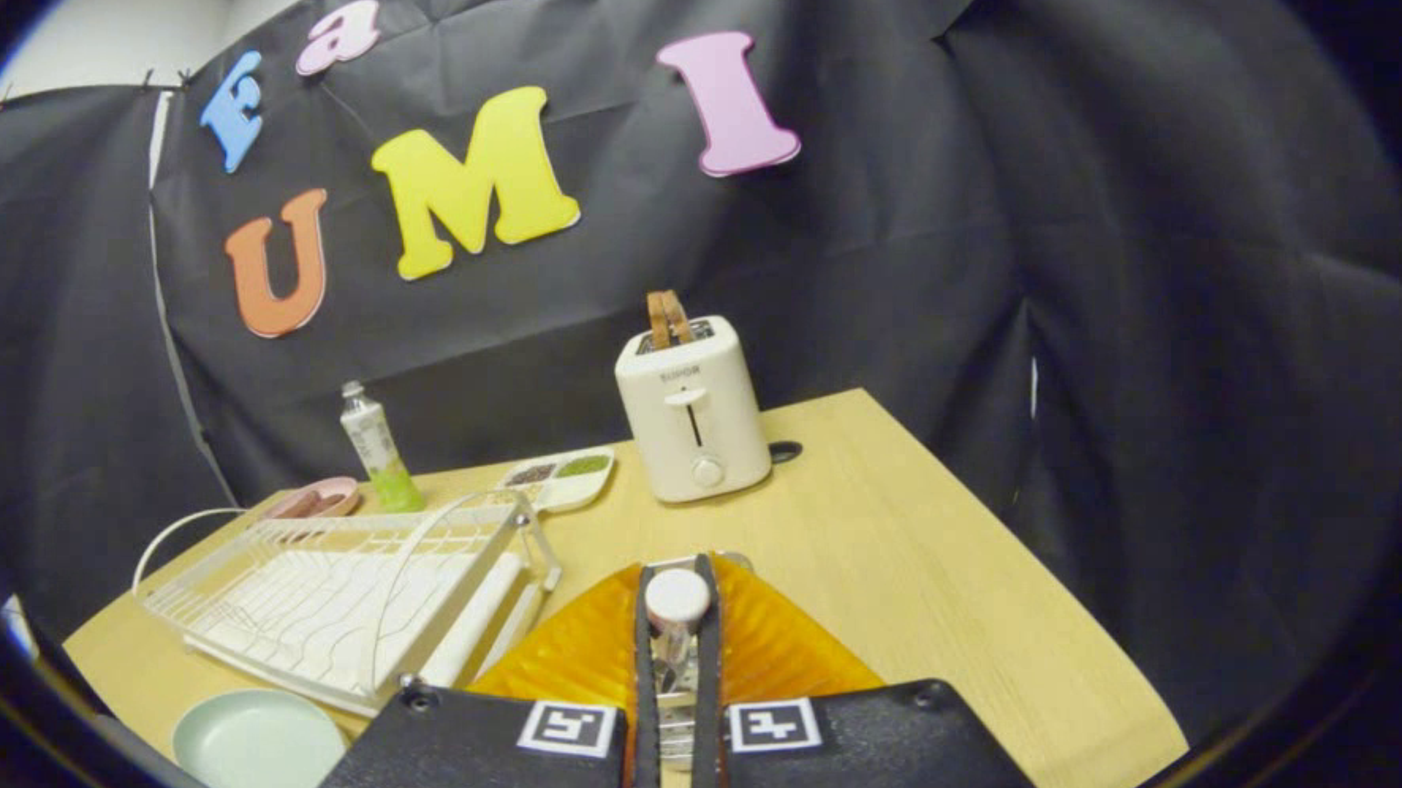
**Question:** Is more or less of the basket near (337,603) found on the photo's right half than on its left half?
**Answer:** Less

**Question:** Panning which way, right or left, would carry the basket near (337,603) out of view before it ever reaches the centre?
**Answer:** Right

